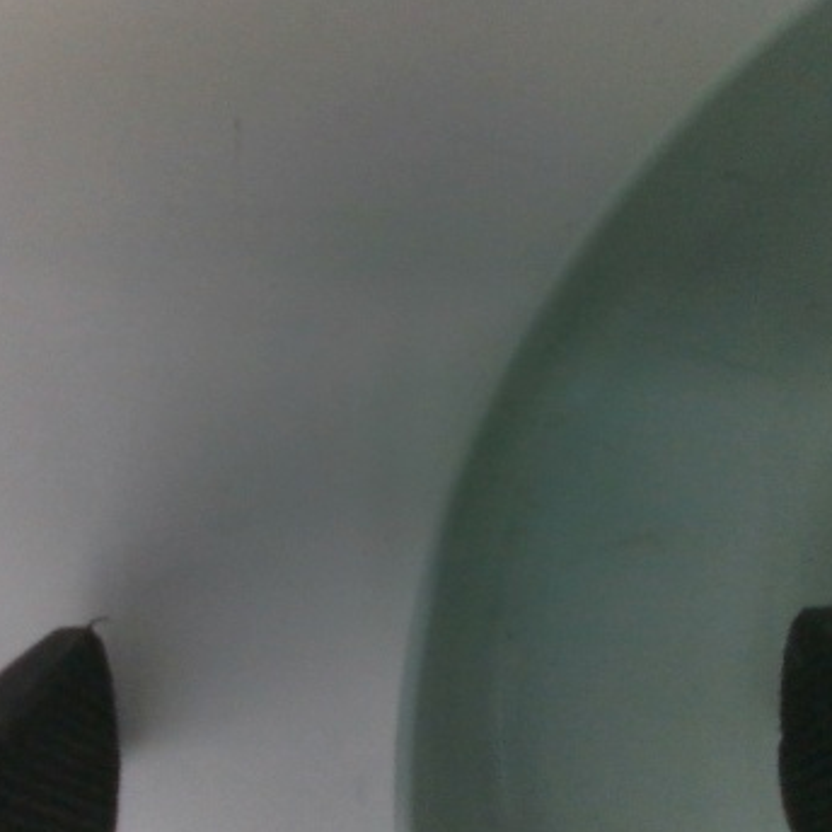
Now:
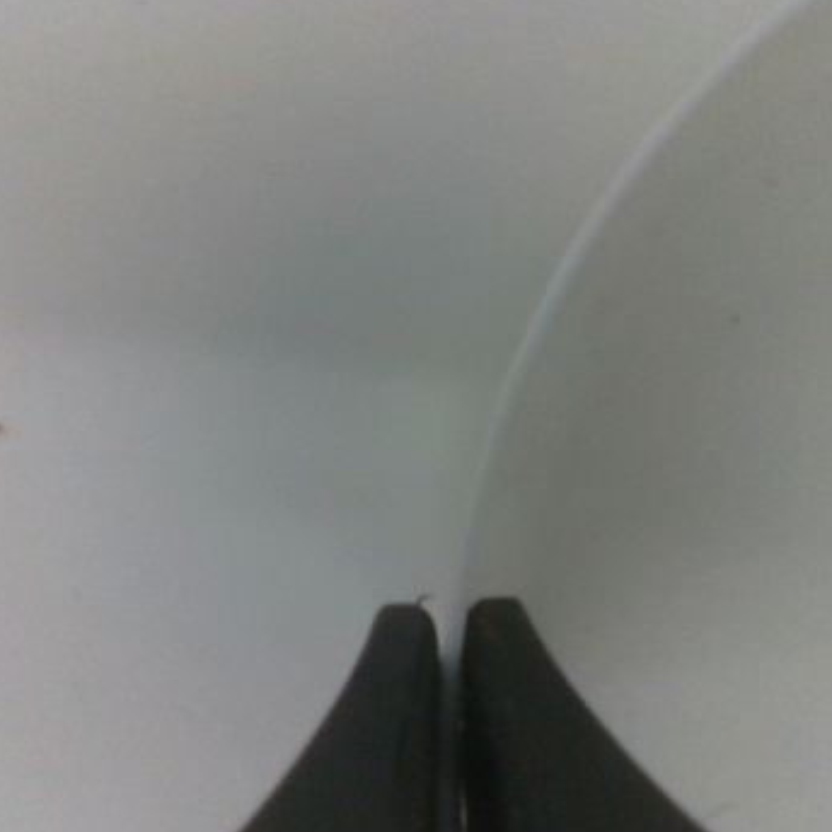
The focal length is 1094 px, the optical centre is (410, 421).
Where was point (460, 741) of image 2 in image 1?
on the gripper
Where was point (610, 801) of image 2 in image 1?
on the gripper
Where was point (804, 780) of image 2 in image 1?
out of view
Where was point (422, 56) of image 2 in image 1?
out of view
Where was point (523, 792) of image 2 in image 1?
on the gripper
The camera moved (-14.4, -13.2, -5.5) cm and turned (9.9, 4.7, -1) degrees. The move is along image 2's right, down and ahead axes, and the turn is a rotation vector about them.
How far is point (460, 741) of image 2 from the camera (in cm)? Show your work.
In image 1: it moves with the camera, so can't triangulate
Estimated depth ≈ 11.3 cm
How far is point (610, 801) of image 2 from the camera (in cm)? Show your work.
In image 1: it moves with the camera, so can't triangulate
Estimated depth ≈ 8.0 cm
